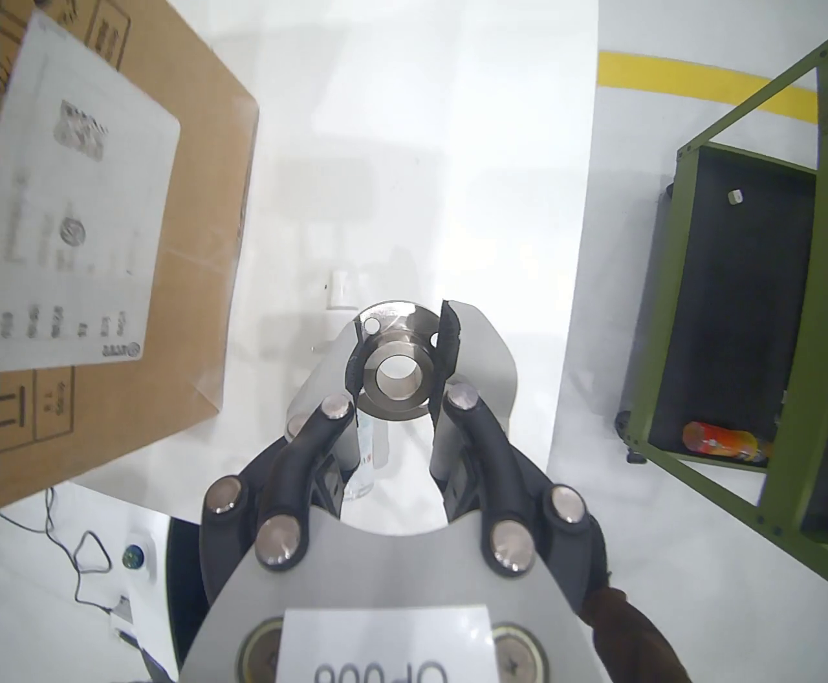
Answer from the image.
Please provide the camera-relative position of the round metal flange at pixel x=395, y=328 as an (x, y, z) triple in mm, using the convention x right, y forward, z up.
Answer:
(-4, 123, 0)
